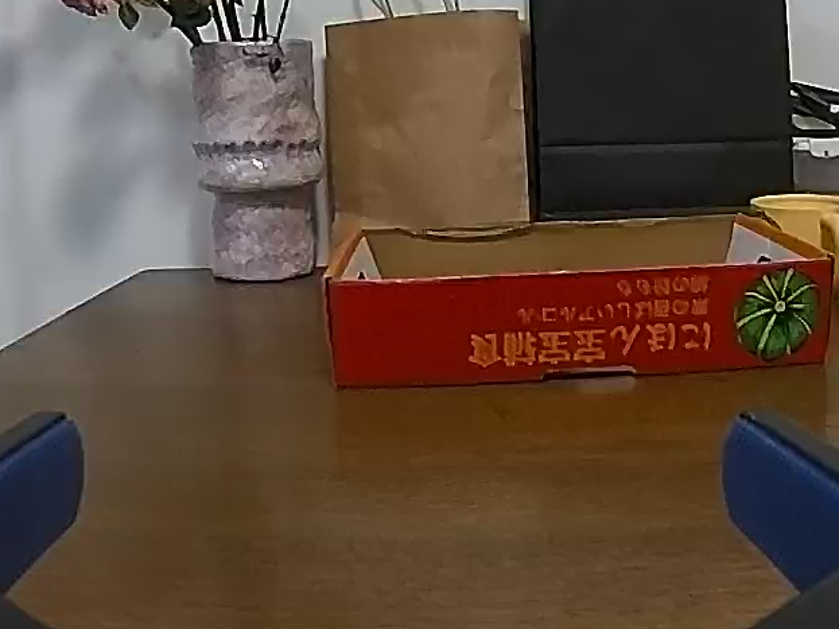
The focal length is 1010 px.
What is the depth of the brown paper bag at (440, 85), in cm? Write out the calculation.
True size ≈ 20.8 cm
Edges: (323, 89), (522, 83)
Apparent size = √((522 - 323)² + (89 - 83)²) = 199 px
Depth = focal length · true size / apparent size = 1010 · 20.8 / 199 = 105.6 cm
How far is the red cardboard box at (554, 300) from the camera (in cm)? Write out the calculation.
True size ≈ 31.7 cm
Edges: (327, 310), (829, 290)
Apparent size = √((829 - 327)² + (310 - 290)²) = 502 px
Depth = focal length · true size / apparent size = 1010 · 31.7 / 502 = 63.8 cm
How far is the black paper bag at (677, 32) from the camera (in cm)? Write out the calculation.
True size ≈ 25.2 cm
Edges: (530, 39), (787, 27)
Apparent size = √((787 - 530)² + (39 - 27)²) = 257 px
Depth = focal length · true size / apparent size = 1010 · 25.2 / 257 = 99.0 cm
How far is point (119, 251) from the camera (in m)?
1.12
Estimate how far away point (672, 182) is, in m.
0.94
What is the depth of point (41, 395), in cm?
61.7
